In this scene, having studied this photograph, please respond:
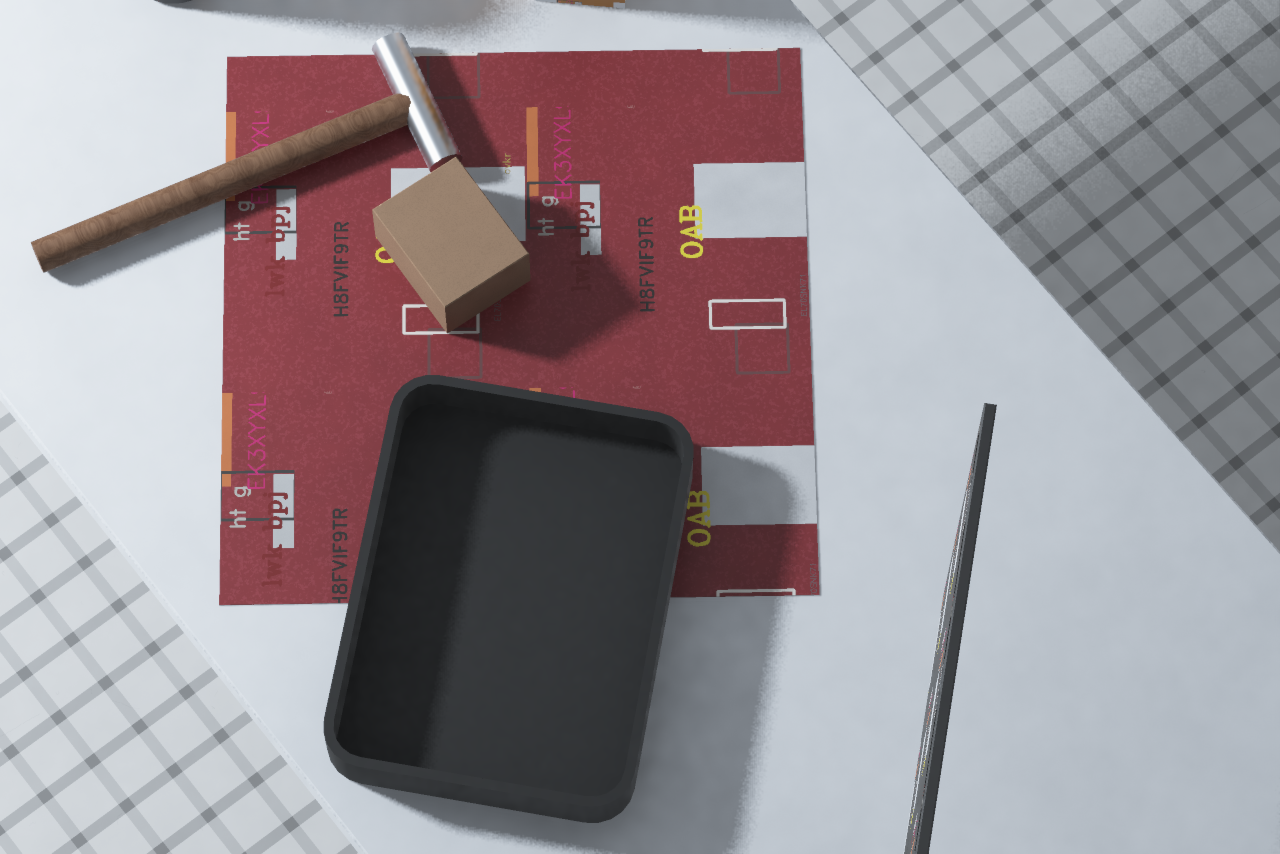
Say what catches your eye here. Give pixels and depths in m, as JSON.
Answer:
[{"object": "hammer", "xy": [272, 161], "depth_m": 3.356}]

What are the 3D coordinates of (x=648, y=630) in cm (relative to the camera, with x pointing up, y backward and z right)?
(-14.7, -325.0, 0.6)

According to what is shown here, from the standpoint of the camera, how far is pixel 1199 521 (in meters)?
3.286

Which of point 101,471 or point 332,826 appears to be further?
point 332,826

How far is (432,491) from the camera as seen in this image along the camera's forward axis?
10.783 ft

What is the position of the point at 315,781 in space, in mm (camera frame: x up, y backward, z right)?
(-253, -3212, -231)

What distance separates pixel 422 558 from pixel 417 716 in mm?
120

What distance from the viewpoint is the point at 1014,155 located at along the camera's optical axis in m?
4.084

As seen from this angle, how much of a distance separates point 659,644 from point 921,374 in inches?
11.61

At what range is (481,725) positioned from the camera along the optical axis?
3.224 meters

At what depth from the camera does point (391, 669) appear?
3238 mm

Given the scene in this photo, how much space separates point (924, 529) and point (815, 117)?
0.338 meters

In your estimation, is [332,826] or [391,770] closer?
[391,770]

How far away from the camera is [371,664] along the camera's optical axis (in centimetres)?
324.0

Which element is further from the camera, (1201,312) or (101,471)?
(1201,312)

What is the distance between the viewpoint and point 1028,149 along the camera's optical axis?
408.6 cm

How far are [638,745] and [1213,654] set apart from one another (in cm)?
42.5

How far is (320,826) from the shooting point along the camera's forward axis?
3858 mm
